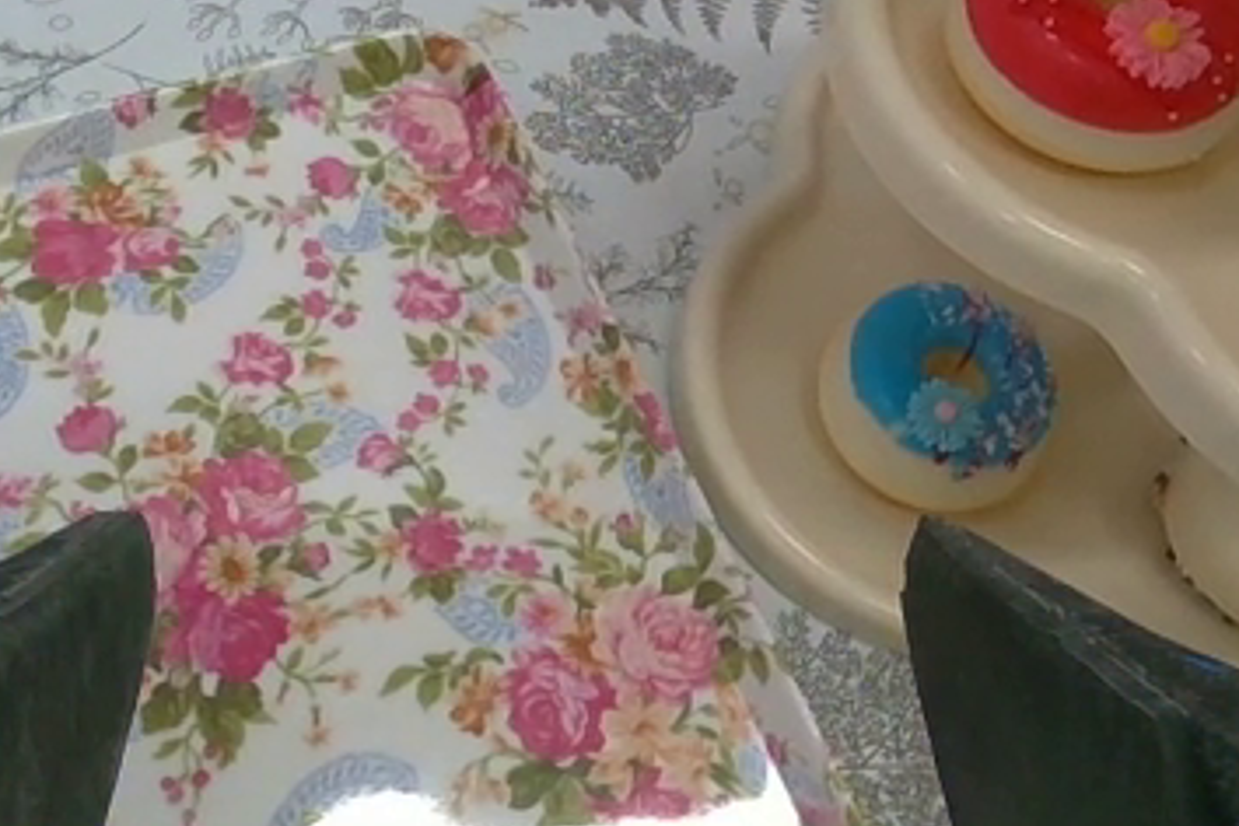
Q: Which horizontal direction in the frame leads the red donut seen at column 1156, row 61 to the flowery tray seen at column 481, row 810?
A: Left.
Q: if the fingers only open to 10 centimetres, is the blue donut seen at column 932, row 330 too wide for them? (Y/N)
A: N.
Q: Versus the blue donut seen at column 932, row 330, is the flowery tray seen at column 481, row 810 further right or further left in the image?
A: Left.
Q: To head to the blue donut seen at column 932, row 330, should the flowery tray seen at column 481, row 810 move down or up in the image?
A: Up.
